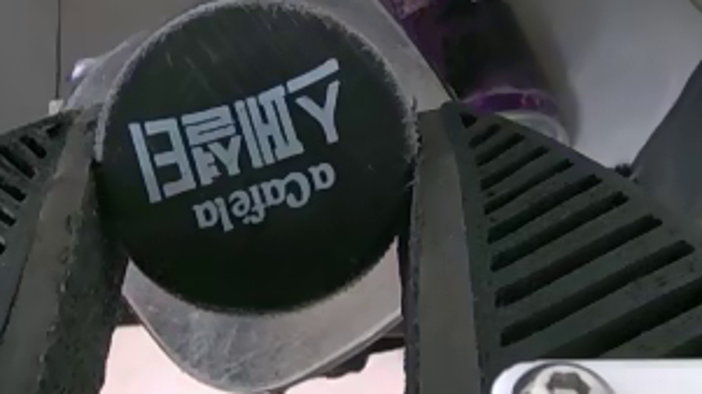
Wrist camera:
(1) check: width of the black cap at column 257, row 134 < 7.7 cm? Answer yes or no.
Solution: Yes.
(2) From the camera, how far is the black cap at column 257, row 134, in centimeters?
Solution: 10.8
